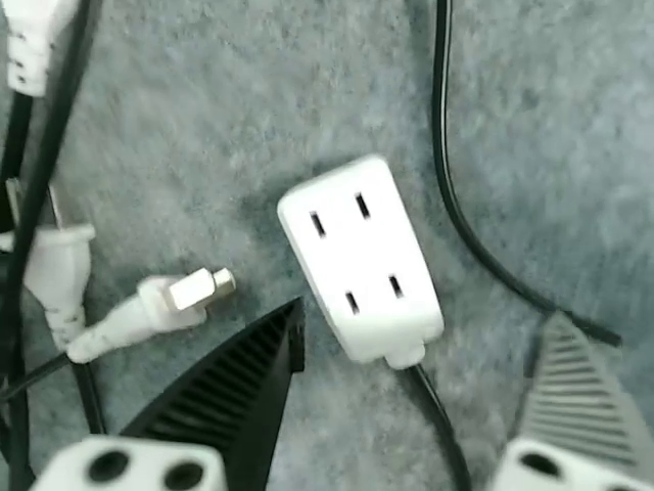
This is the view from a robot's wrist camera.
depth check: point 247,417 vs the white outlet block @ 363,256, which is farther That would be the white outlet block @ 363,256.
From this vantage point, how far off is the loose white plug @ 179,297? About 13.2 centimetres from the camera.
Has point 477,123 got more than 20 centimetres of space between it and the camera? No
I need the actual distance from the loose white plug @ 179,297 to the white outlet block @ 363,256, not the on-screen one. My estimate is 5.5 centimetres.
Is the camera more than 10 centimetres away from point 508,403? Yes
How far off is point 139,211 from whoever took this picture? That's 14.1 centimetres.
